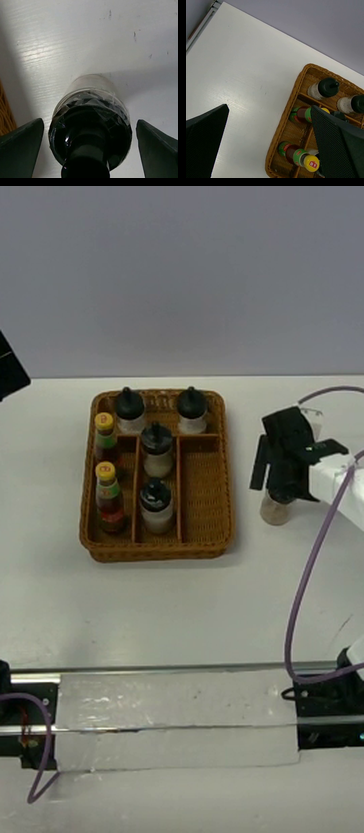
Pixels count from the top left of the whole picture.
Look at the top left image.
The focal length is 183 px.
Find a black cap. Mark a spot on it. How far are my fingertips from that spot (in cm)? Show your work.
Where the fingertips would meet: at (89, 123), depth ≈ 14.9 cm
Black cap: at (89, 143), depth ≈ 9.5 cm
Forward = object depth - fingertip depth = 9.5 - 14.9 = -5.4 cm
Right of the fingertips ≈ 0.2 cm
Down from the fingertips ≈ 0.4 cm
Straight-line distance = √(forward² + right² + down²) = √((-5.4)² + 0.2² + 0.4²) = 5.4 cm
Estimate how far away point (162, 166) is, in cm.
9.3
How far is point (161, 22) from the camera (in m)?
0.200
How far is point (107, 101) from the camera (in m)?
0.121
